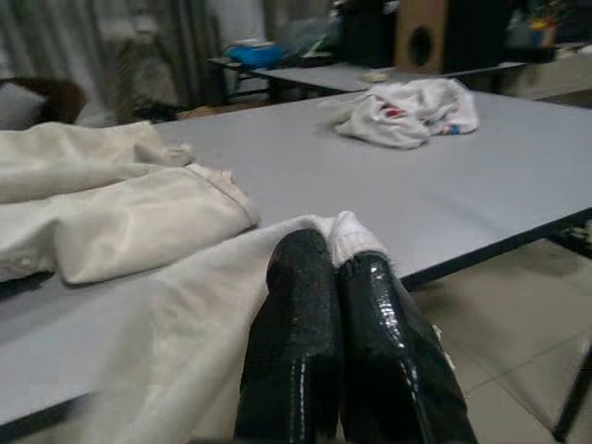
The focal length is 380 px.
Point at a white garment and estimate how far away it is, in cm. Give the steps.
Pixel: (395, 115)
Endpoints: (333, 125), (473, 106)
Size in the image = sqrt((473 - 333)**2 + (125 - 106)**2) = 141 px
True size ~ 24.5 cm
Distance = focal length * true size / size in the image = 380 * 24.5 / 141 = 66.0 cm
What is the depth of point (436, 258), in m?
0.32
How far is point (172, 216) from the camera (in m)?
0.34
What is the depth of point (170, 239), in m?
0.33
